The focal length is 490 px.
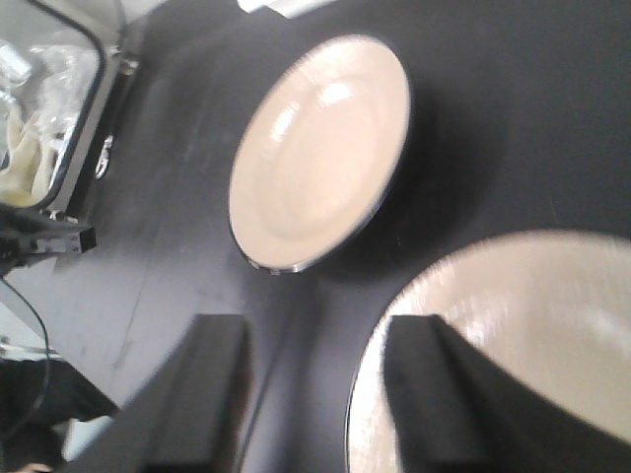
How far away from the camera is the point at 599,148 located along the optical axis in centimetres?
29.6

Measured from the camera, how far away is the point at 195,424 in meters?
0.077

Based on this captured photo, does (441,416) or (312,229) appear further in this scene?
(312,229)

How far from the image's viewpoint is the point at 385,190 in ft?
1.085

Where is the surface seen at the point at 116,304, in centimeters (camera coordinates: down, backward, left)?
(12.2, -71.1, 28.8)

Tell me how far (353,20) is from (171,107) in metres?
0.409

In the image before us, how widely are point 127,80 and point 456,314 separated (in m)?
0.910

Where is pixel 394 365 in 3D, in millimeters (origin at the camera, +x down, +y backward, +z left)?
(30, -101, -16)

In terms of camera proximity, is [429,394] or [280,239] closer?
[429,394]

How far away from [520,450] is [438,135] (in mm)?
345

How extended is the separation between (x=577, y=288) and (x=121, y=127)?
920 millimetres

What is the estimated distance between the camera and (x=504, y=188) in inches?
13.05

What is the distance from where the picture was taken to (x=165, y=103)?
847 mm

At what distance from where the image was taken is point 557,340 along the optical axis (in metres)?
0.239

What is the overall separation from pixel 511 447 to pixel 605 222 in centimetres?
25.3

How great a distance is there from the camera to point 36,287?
1013 millimetres

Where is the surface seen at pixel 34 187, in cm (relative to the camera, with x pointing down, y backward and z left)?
(-6.3, -93.0, 53.3)

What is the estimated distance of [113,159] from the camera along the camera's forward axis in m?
0.939

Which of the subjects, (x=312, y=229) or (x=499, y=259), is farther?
(x=312, y=229)

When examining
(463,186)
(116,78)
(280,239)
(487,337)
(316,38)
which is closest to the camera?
(487,337)

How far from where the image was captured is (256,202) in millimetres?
445

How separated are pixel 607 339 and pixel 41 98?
1.013 metres

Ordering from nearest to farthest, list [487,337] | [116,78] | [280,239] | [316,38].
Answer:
[487,337], [280,239], [316,38], [116,78]
